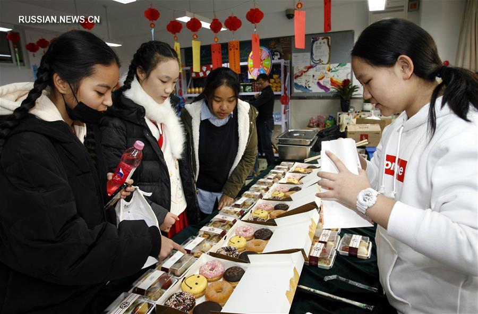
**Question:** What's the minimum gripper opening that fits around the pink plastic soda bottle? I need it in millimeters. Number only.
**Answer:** 63

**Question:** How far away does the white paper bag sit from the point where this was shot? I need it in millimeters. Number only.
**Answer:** 1248

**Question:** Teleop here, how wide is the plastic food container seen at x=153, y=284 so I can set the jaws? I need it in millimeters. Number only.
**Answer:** 106

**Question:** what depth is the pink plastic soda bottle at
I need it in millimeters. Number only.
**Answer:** 1163

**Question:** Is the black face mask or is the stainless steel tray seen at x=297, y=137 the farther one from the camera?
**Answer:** stainless steel tray

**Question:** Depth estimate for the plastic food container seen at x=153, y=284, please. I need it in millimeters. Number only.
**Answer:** 1096

